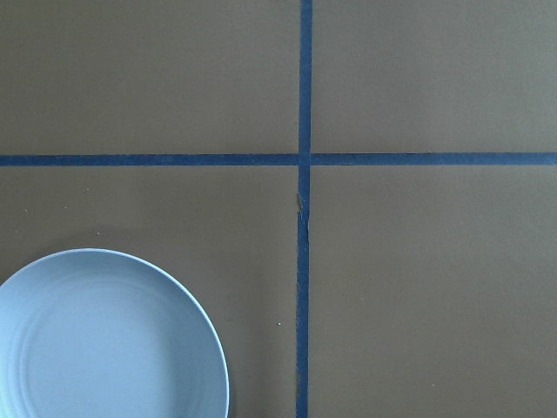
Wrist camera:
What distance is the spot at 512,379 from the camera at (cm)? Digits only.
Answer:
33.8
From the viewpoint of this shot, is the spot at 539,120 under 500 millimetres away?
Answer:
Yep.
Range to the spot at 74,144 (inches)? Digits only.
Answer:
14.4
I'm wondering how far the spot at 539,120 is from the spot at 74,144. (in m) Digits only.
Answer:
0.406
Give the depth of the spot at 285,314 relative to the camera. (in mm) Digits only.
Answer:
351
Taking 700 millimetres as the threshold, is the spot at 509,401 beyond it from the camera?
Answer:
Nope.
